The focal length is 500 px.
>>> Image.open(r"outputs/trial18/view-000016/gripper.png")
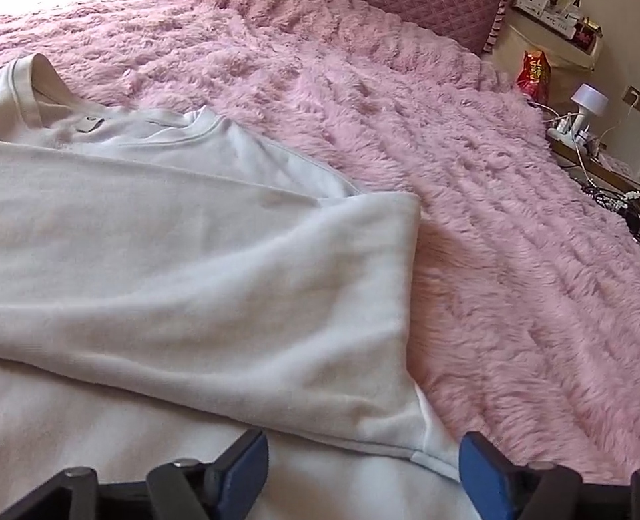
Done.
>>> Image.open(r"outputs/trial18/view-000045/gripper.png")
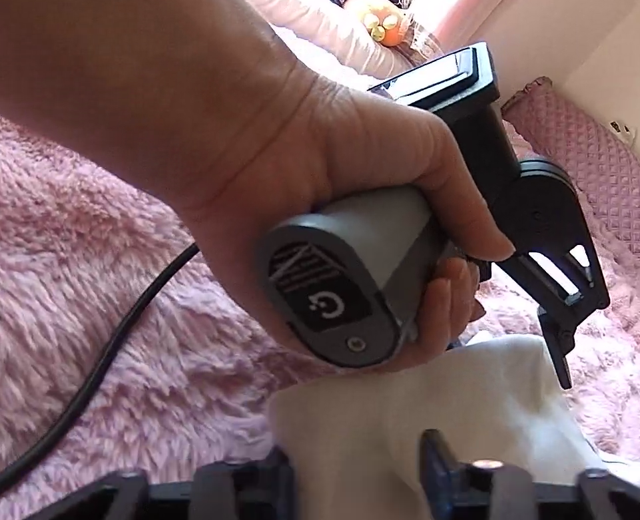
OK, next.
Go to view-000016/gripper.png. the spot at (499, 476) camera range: 9.1 cm
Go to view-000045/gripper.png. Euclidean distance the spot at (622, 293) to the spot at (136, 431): 148.8 cm
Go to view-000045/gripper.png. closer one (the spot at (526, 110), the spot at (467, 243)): The spot at (467, 243)
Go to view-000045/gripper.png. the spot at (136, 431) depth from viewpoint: 12.4 cm
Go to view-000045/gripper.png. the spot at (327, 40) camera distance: 118.7 cm
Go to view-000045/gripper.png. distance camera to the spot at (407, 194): 15.5 cm
